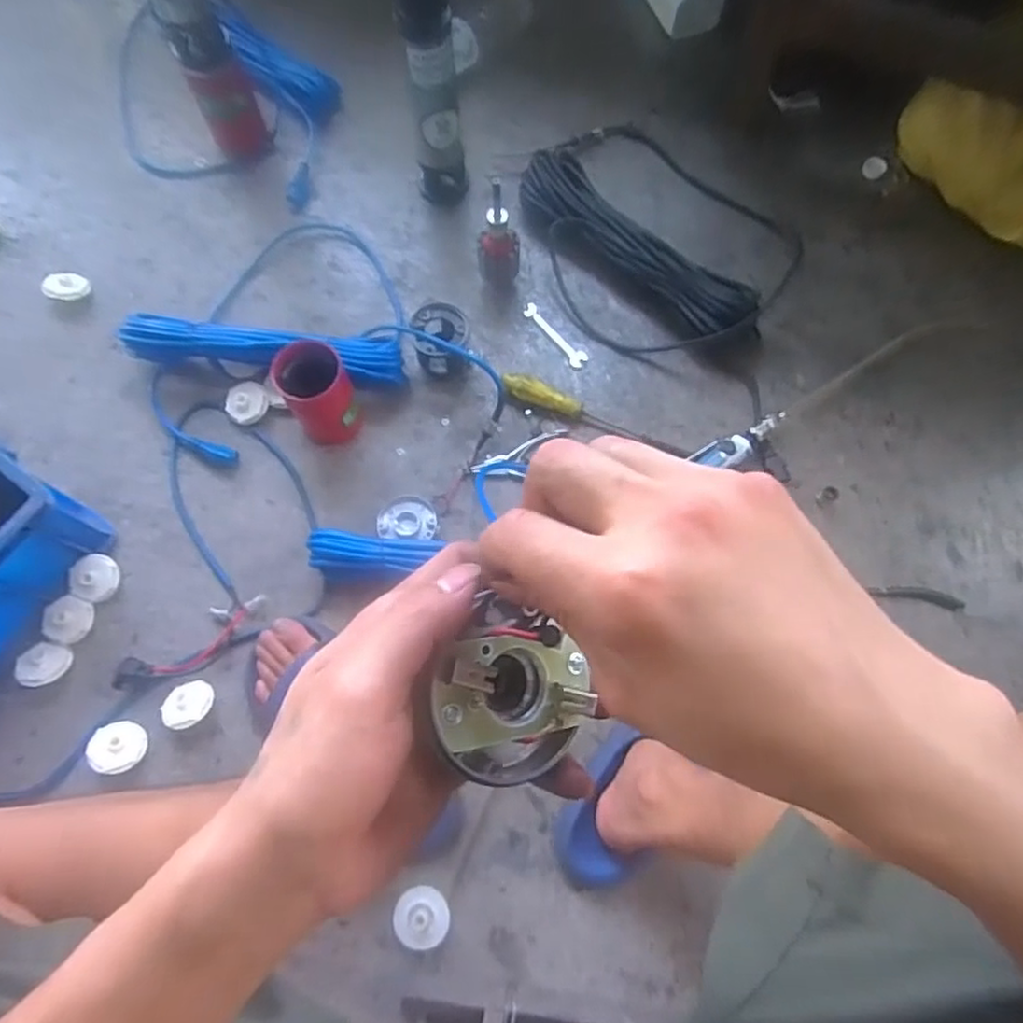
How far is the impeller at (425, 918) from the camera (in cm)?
67.3
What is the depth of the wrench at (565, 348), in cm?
90.5
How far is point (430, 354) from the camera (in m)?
0.827
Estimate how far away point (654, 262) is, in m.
0.895
